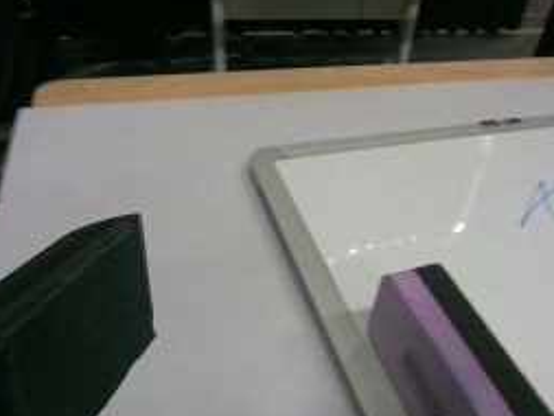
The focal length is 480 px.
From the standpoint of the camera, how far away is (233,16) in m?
1.72

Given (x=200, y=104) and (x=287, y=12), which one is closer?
(x=200, y=104)

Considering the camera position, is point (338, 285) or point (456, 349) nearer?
point (456, 349)

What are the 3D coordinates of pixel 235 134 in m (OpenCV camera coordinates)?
(-0.033, -0.060, 0.400)

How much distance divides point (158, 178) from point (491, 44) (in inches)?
101.56

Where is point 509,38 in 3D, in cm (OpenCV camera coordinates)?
(131.3, -96.4, 255.4)

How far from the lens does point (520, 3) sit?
2.34 meters

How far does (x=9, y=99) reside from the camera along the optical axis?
147.2 cm

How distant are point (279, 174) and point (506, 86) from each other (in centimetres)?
31.8

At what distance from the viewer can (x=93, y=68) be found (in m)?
1.76

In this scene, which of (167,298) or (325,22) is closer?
(167,298)

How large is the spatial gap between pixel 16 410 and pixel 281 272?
8.81 inches

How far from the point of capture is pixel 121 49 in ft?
5.86

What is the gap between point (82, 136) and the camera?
0.39 metres

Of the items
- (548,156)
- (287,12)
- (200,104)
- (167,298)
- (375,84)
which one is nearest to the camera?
(167,298)

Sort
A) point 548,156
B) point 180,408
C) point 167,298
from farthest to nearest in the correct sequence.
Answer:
point 548,156
point 167,298
point 180,408

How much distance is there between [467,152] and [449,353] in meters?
0.25

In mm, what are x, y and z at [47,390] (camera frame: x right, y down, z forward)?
(-29, 23, 64)

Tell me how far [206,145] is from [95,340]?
0.32 metres

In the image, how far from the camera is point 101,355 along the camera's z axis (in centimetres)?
7.5

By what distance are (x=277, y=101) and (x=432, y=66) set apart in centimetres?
25.2

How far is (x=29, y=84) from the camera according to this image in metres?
1.47

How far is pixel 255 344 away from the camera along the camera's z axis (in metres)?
0.24
